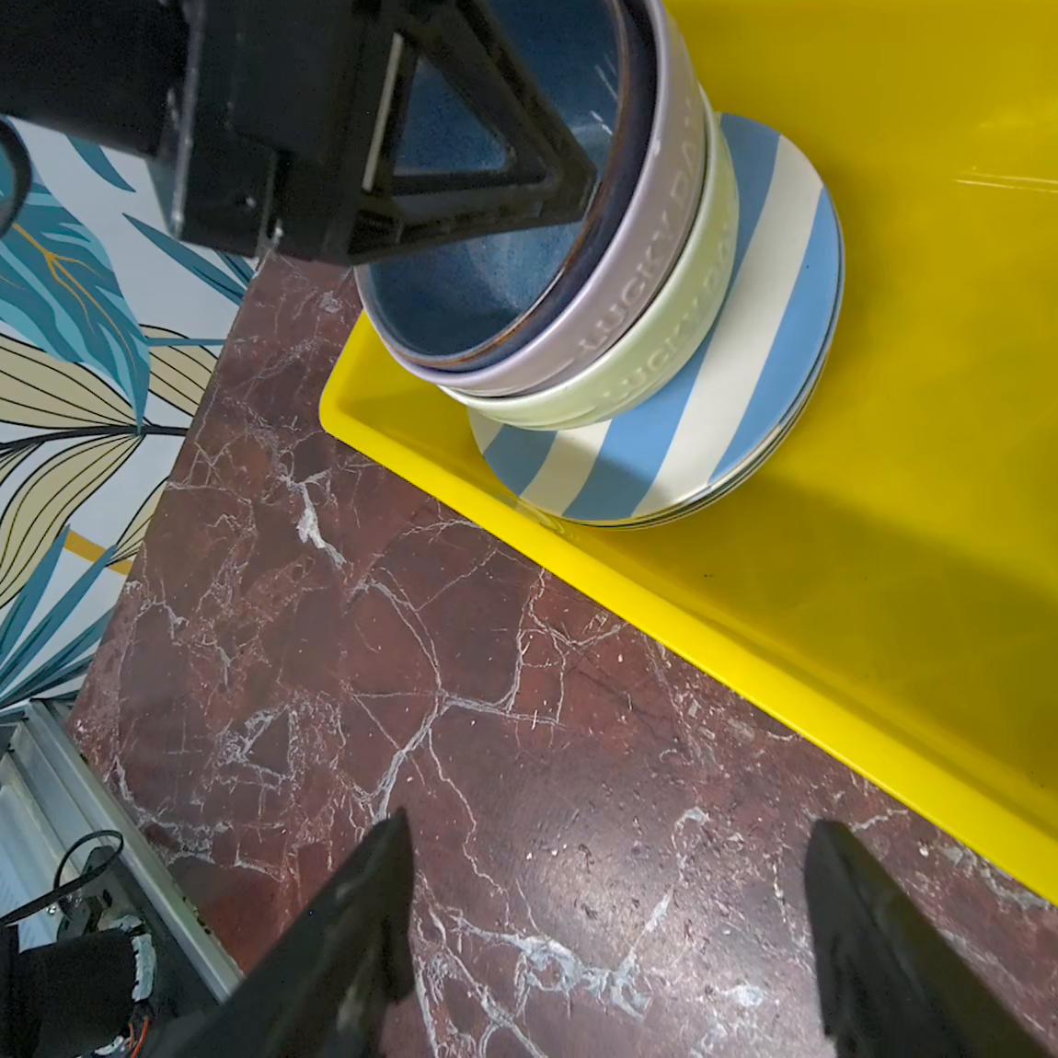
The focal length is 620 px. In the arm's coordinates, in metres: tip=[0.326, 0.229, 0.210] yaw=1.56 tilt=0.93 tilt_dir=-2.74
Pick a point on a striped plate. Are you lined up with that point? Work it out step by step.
Striped plate: at (633, 469)
Going straight down, the gripper lands at: (817, 778)
Error right in the image ≈ -0.058 m
Error up in the image ≈ 0.124 m
Image right, in the arm's axes = (cos(yaw), sin(yaw)) = (cos(1.56), sin(1.56)) = (0.011, 1.000)
Image up, in the arm's axes = (-sin(yaw), cos(yaw)) = (-1.000, 0.011)
Move = error right × image right + error up × image up = -0.058 × (0.011, 1.000) + 0.124 × (-1.000, 0.011) = (-0.125, -0.057) m
Goal = tip + move = (0.326, 0.229) + (-0.125, -0.057) = (0.201, 0.172) m
Length of the move = √((-0.125)² + (-0.057)²) = 0.137 m
Lined up (within 0.02 m)? 0.137 ≥ 0.02, so no
